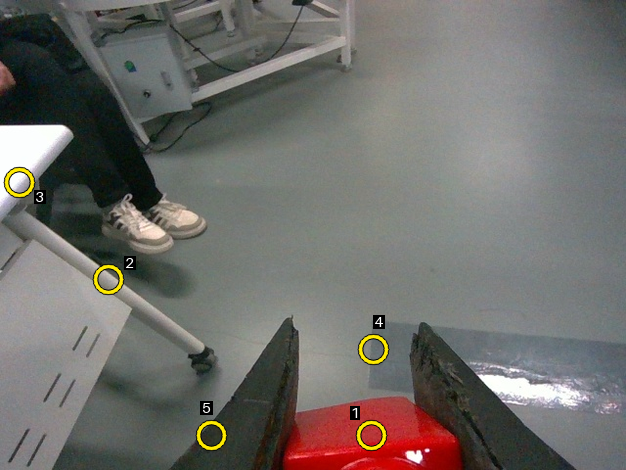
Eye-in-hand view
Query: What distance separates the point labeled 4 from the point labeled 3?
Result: That's roughly 34.8 inches.
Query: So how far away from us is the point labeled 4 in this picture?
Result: It's roughly 43.0 inches from the lens.
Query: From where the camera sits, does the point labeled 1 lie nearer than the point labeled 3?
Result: Yep
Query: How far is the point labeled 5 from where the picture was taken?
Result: 2.5 inches.
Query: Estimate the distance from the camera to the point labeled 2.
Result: 32.1 inches, roughly.
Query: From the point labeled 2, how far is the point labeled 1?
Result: They're about 34.2 inches apart.
